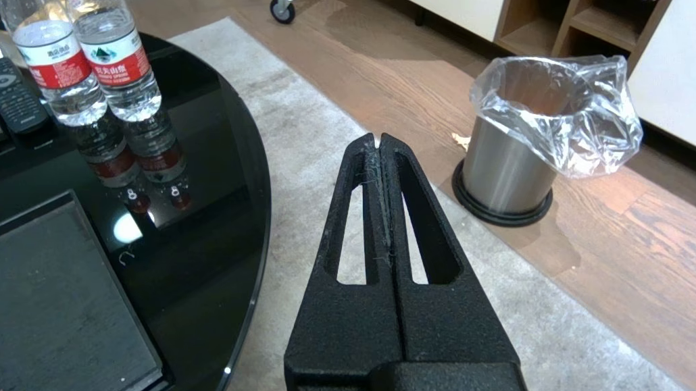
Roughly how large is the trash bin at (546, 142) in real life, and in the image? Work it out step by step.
Actual size ~ 34.0 cm
Edge pixels: (545, 58), (548, 207)
Apparent size = sqrt((548 - 545)**2 + (207 - 58)**2) = 149 px
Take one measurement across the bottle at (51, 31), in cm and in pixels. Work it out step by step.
Actual size ~ 6.0 cm
Edge pixels: (19, 49), (69, 21)
Apparent size = sqrt((69 - 19)**2 + (49 - 21)**2) = 57 px
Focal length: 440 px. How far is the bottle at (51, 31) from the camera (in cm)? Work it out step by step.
Distance from the camera = focal length * actual size / apparent size = 440 * 6.0 / 57 = 46.3 cm
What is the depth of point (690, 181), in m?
1.065
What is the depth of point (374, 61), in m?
1.467
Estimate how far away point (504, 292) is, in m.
0.884
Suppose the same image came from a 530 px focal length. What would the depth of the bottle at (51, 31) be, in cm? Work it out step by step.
Distance from the camera = focal length * actual size / apparent size = 530 * 6.0 / 57 = 55.8 cm
